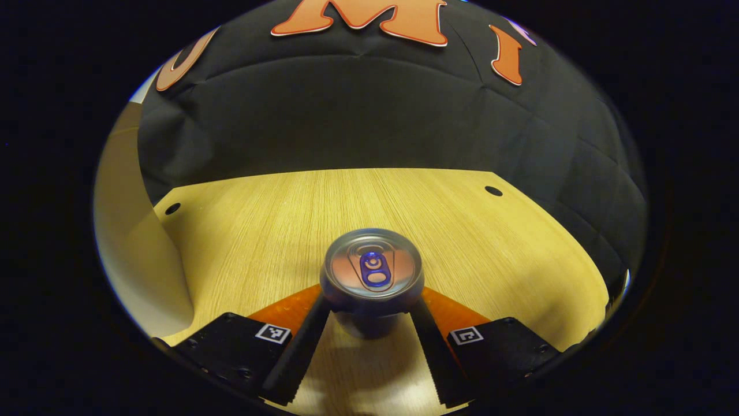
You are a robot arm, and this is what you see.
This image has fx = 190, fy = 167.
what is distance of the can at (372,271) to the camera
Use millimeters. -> 101 millimeters
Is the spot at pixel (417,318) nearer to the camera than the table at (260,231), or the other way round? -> the spot at pixel (417,318)
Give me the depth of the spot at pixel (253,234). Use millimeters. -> 271 millimeters
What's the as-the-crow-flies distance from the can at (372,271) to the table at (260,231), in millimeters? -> 261 millimeters
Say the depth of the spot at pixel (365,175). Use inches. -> 17.9 inches
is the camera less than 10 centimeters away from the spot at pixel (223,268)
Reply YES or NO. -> NO
